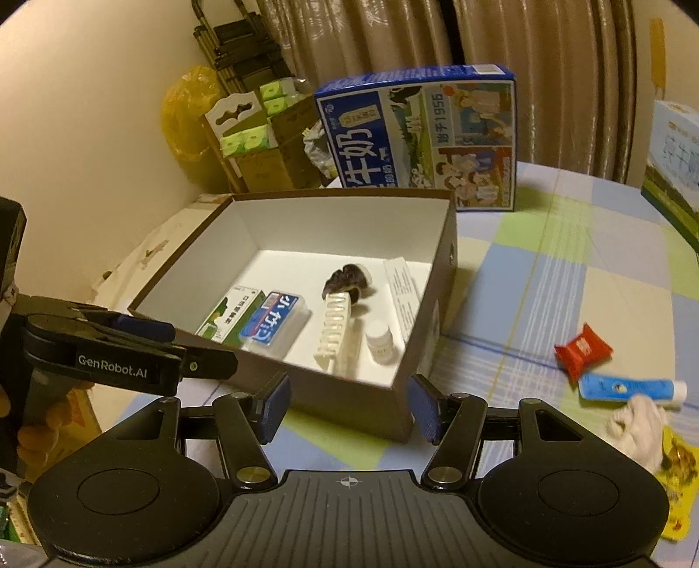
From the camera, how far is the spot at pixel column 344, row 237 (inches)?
About 18.1 inches
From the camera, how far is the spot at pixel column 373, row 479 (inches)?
About 2.3 inches
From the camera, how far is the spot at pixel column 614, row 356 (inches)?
About 10.7 inches
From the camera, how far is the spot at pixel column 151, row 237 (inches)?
About 57.9 inches
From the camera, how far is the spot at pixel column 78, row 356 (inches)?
About 4.2 inches
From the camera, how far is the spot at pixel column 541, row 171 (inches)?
About 21.1 inches
